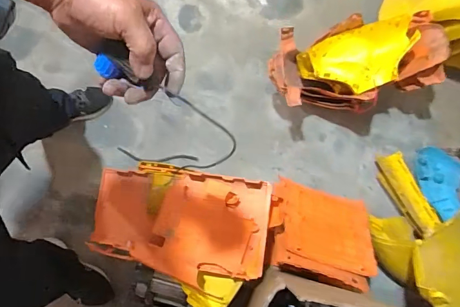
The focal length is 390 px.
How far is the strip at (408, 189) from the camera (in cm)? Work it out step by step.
Opposite edges: (383, 155), (429, 235)
Actual size ≈ 28.5 cm
Apparent size = √((429 − 383)² + (235 − 155)²) = 92 px
Depth = focal length × actual size ÷ apparent size = 390 × 28.5 ÷ 92 = 120.8 cm
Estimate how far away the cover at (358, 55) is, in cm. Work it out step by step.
Opposite edges: (300, 76), (420, 35)
Actual size ≈ 36.9 cm
Apparent size = √((420 − 300)² + (76 − 35)²) = 127 px
Depth = focal length × actual size ÷ apparent size = 390 × 36.9 ÷ 127 = 113.3 cm
